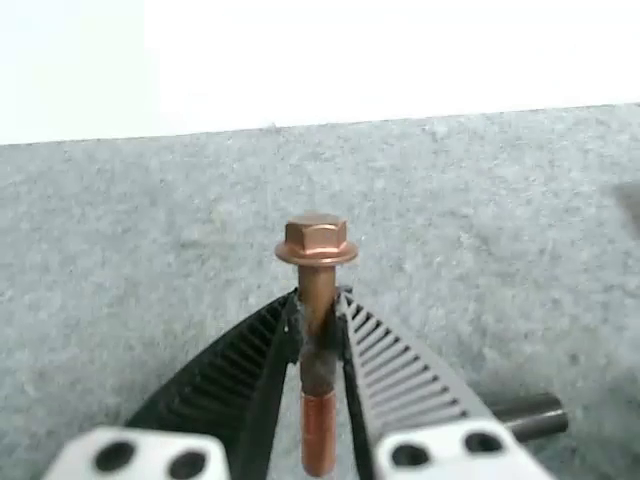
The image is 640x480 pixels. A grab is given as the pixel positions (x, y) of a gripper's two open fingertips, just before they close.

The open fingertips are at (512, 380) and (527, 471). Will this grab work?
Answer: Yes

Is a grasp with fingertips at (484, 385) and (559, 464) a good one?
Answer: No

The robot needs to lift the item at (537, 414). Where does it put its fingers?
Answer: [[506, 378], [552, 471]]

